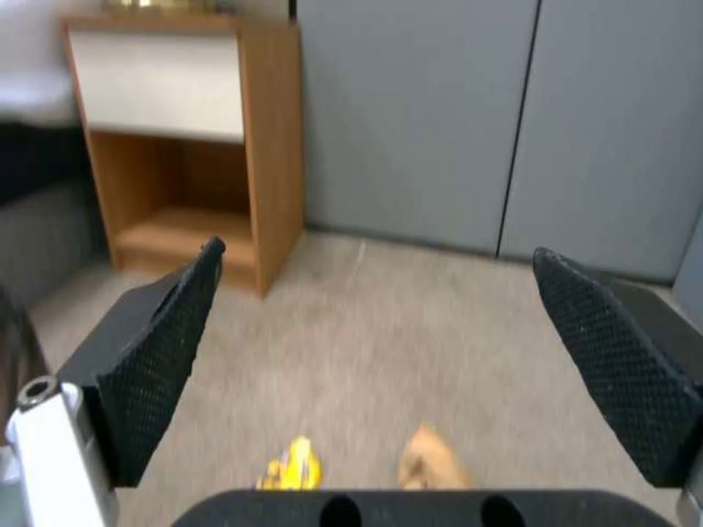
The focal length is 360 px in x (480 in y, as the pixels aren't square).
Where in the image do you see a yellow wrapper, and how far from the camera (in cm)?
(294, 464), 47.2 cm

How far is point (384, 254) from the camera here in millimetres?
963

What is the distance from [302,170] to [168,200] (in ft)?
1.297

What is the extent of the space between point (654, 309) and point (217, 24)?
0.678 meters

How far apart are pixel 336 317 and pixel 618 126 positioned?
71.2 centimetres

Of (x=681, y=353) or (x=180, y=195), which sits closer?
(x=681, y=353)

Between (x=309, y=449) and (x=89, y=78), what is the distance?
69.0cm

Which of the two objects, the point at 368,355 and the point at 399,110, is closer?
the point at 368,355

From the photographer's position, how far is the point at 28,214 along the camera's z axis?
28.30 inches

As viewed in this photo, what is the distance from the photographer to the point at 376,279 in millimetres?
866

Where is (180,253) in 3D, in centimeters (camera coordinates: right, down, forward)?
(-40.2, -1.7, 82.2)

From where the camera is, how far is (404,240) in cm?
102.6

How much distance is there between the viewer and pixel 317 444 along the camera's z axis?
0.517 m

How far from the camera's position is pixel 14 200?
69.0 cm

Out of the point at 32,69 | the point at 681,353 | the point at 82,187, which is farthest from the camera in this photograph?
the point at 82,187

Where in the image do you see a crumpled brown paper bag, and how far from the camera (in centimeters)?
(432, 462), 44.9 centimeters

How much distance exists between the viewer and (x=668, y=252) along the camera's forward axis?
33.81 inches

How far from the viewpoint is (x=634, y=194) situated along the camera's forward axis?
836 millimetres

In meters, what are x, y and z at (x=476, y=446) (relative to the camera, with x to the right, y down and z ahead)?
(0.180, 0.202, 0.524)
